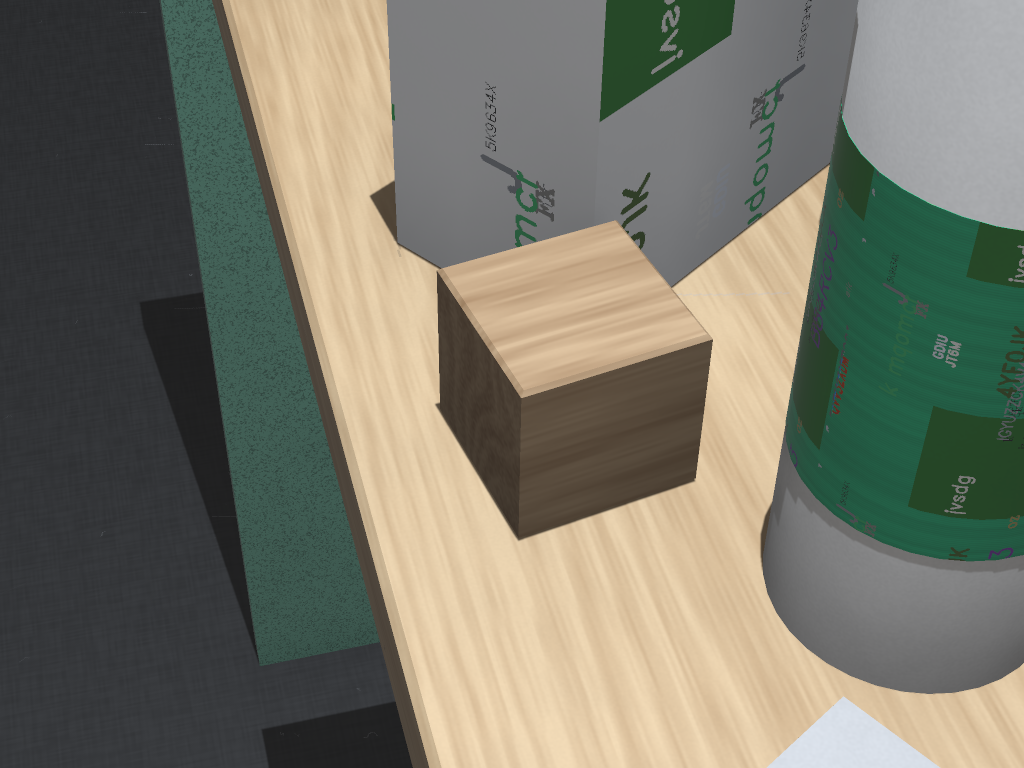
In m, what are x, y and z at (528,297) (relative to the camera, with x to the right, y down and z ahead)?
(0.003, -0.018, 0.353)

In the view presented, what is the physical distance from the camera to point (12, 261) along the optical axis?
145.3cm

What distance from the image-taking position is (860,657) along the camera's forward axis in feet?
1.086

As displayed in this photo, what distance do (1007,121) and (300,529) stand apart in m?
0.853

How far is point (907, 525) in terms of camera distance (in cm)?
30.3

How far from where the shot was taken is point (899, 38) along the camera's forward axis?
250mm

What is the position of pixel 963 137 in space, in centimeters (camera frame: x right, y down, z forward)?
(6.7, -3.6, 24.9)

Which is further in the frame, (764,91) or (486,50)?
(764,91)

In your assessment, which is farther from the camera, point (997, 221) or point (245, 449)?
point (245, 449)

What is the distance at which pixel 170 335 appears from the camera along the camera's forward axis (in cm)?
138.6

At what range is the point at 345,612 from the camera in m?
1.127

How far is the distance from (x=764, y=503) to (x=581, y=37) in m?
0.108

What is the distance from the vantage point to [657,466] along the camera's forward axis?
0.365 m

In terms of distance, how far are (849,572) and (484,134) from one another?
0.135 m

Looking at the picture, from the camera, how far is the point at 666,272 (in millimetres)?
416

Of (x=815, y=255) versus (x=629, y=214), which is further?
(x=629, y=214)

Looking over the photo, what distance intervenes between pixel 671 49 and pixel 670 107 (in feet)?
0.052

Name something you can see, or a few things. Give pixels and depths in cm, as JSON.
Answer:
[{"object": "cube", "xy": [571, 375], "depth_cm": 33.5}]
